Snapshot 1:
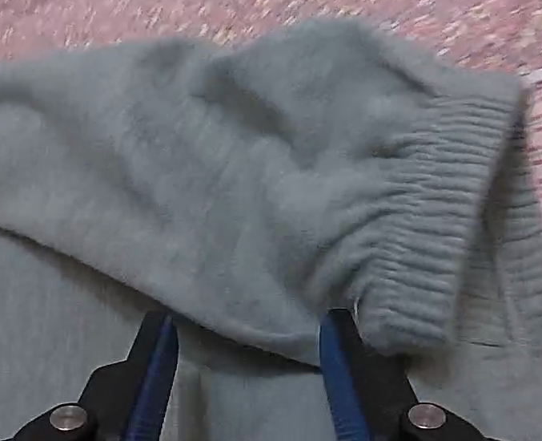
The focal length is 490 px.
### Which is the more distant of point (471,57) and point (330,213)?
point (471,57)

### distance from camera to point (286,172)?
14.5 centimetres

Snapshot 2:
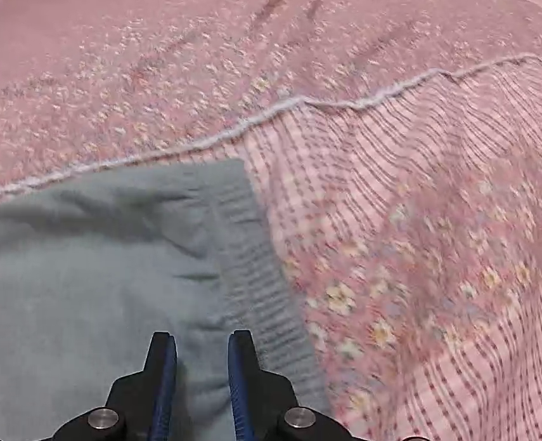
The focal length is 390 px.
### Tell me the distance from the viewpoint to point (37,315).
14.4 centimetres

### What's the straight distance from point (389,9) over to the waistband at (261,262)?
34.8 centimetres

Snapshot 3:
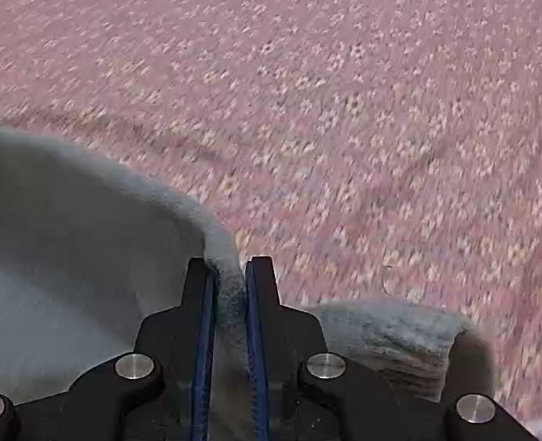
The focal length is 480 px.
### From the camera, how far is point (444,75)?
31.6 centimetres

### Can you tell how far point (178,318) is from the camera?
9.5 centimetres

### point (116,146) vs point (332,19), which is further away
point (332,19)

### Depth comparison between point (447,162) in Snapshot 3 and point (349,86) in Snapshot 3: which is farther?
point (349,86) in Snapshot 3

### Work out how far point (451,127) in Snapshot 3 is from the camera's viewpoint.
28.4 centimetres

